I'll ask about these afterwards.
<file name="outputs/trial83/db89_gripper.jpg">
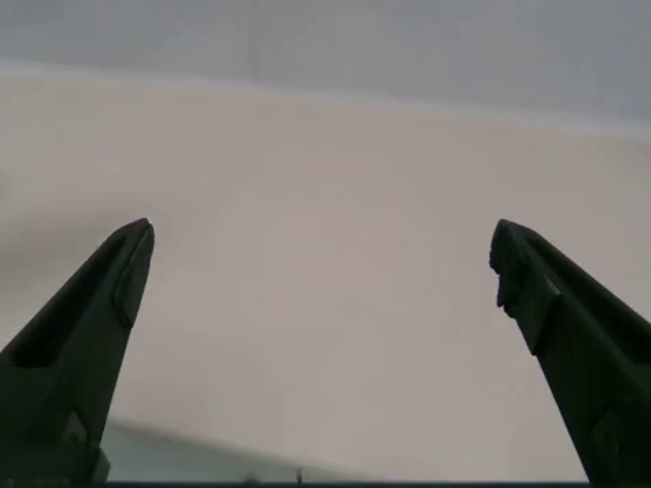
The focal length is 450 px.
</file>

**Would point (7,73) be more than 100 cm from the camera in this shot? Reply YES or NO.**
NO.

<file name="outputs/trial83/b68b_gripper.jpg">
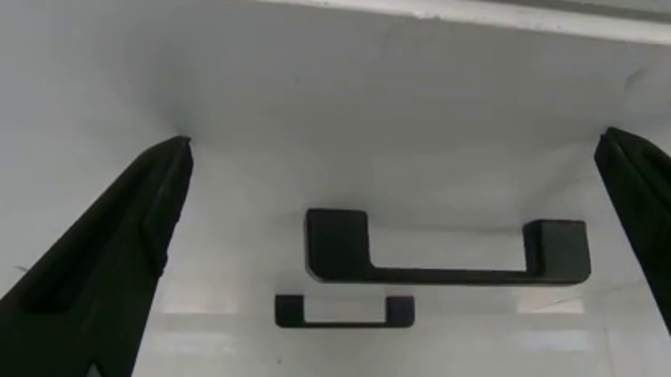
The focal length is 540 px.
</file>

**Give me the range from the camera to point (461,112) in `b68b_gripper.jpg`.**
Close to 11.6 cm.

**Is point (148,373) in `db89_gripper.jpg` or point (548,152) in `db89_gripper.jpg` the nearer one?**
Point (148,373) in `db89_gripper.jpg` is in front.

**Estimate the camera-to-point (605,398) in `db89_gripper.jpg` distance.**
It's roughly 8.0 cm from the lens.

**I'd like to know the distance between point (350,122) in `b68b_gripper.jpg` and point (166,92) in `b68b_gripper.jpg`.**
My estimate is 3.9 cm.

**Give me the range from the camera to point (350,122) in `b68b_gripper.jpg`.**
12.1 cm from the camera.

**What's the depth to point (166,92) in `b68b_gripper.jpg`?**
Somewhere near 11.3 cm.

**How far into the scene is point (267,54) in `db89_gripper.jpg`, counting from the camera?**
72.5 cm from the camera.

